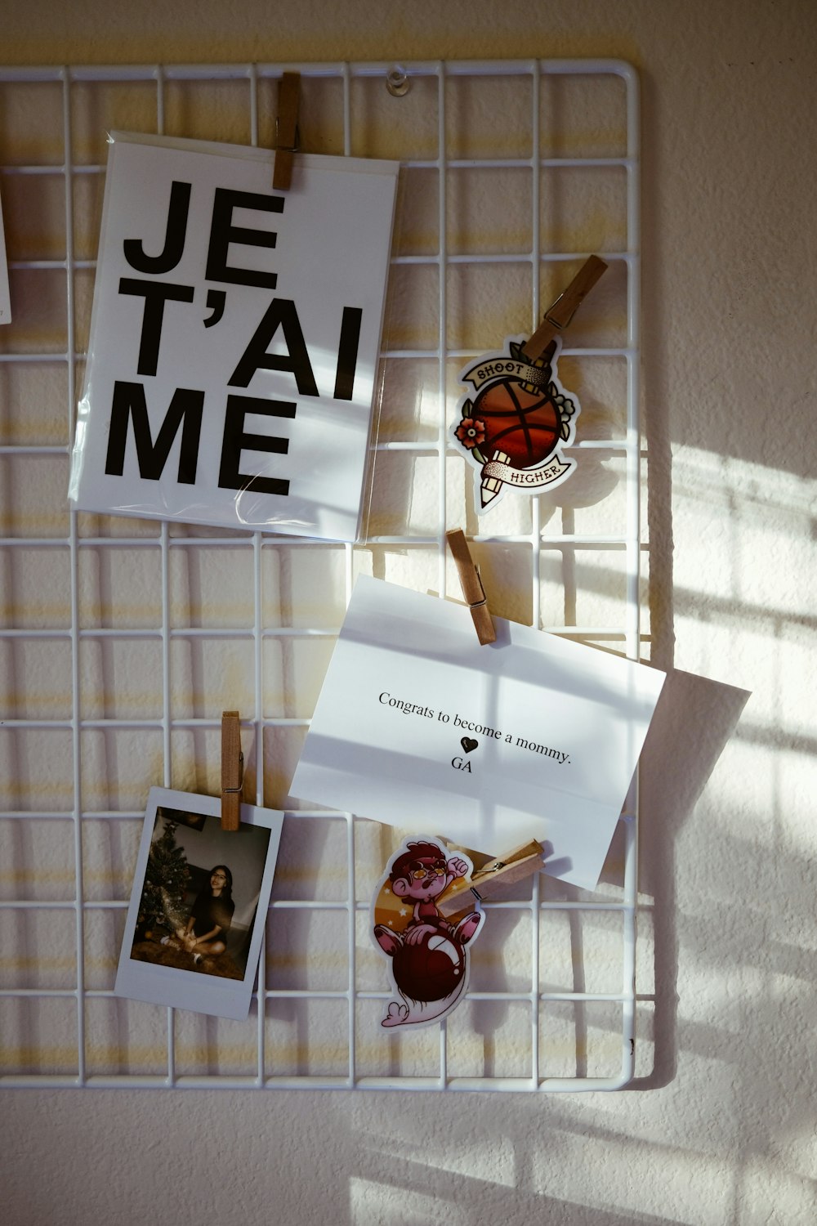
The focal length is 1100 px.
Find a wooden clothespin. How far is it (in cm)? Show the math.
Pixel: (232, 770)
Edges: (232, 711), (232, 829)
Size in the image = 829 − 711 = 118 px
Real size ≈ 4.6 cm
Depth = focal length × real size / size in the image = 1100 × 4.6 / 118 = 42.9 cm
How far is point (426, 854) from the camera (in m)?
0.437
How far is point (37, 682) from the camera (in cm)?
44.8
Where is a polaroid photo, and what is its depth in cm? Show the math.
Pixel: (198, 905)
Edges: (183, 1008), (215, 797)
Size in the image = √((215 − 183)² + (1008 − 797)²) = 213 px
Real size ≈ 8.6 cm
Depth = focal length × real size / size in the image = 1100 × 8.6 / 213 = 44.4 cm
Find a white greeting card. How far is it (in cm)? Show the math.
Pixel: (234, 338)
Edges: (216, 522), (256, 151)
Size in the image = √((256 − 216)² + (522 − 151)²) = 373 px
Real size ≈ 14.5 cm
Depth = focal length × real size / size in the image = 1100 × 14.5 / 373 = 42.8 cm
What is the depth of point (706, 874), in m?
0.449
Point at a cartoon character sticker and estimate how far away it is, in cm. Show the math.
Pixel: (424, 932)
Edges: (424, 838), (424, 1022)
Size in the image = 1022 − 838 = 184 px
Real size ≈ 7.3 cm
Depth = focal length × real size / size in the image = 1100 × 7.3 / 184 = 43.6 cm
